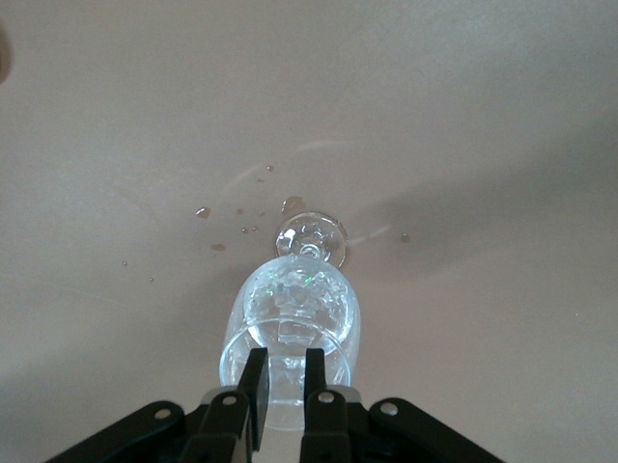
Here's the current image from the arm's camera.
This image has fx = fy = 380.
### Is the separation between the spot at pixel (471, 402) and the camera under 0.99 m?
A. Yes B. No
A. Yes

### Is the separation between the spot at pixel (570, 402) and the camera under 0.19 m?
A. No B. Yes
A. No

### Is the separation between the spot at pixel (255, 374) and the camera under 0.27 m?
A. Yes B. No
A. Yes

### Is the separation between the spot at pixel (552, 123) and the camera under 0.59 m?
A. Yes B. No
A. Yes

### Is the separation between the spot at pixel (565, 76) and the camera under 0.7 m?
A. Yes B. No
A. Yes

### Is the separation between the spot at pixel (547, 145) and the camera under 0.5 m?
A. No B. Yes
B. Yes

